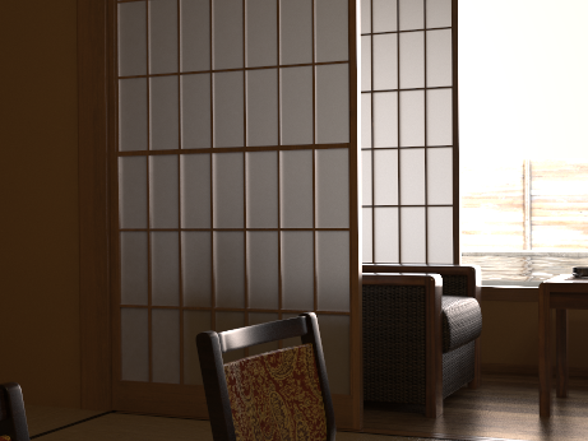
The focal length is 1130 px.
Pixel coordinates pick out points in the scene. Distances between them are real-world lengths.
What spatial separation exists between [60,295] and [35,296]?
0.12 m

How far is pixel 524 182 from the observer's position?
452 inches

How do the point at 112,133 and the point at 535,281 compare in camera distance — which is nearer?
the point at 112,133

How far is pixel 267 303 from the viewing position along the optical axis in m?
7.18

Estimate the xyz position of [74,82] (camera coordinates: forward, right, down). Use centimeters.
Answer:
(437, -86, -54)

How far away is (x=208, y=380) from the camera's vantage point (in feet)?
6.81

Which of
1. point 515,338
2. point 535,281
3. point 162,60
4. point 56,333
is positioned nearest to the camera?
point 56,333

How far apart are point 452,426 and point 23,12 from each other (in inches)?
90.3

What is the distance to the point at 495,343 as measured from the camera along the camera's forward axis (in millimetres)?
5514

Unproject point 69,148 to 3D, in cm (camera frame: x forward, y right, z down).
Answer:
(438, -88, -28)

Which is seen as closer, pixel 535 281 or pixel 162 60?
pixel 535 281

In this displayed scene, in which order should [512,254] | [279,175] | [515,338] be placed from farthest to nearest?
[512,254] > [515,338] > [279,175]

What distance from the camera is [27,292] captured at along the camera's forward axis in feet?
14.6

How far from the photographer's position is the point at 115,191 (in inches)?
171

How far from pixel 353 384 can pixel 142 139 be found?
14.9 ft

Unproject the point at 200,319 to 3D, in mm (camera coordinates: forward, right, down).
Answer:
(7353, -607, 645)

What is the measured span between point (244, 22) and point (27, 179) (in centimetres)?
109

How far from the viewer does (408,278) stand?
4286mm

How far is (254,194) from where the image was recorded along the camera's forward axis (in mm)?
7782

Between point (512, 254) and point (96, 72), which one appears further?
point (512, 254)

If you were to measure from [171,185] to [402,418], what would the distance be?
13.2 ft

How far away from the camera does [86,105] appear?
171 inches

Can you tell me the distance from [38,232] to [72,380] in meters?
0.60
